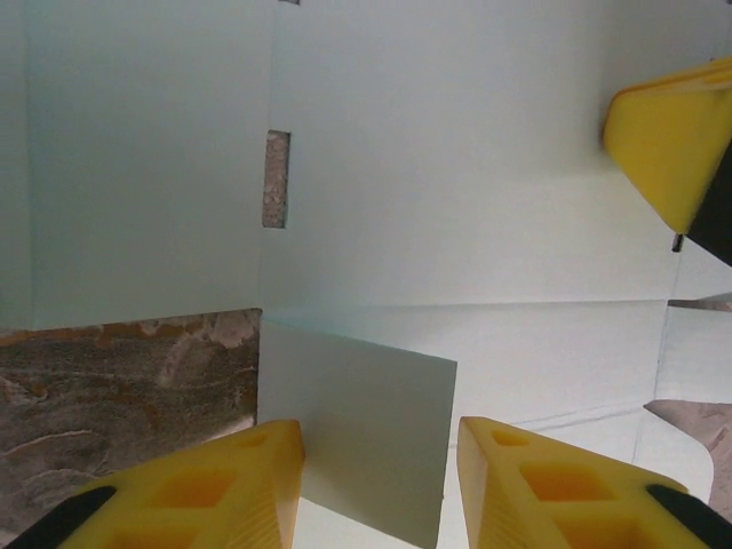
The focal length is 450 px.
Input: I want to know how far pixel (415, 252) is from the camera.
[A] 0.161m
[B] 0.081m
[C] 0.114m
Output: C
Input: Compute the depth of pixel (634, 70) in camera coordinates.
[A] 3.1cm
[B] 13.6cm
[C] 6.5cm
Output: B
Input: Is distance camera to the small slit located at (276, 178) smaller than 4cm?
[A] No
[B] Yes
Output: A
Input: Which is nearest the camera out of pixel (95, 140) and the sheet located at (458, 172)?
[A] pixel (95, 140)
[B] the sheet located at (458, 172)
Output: A
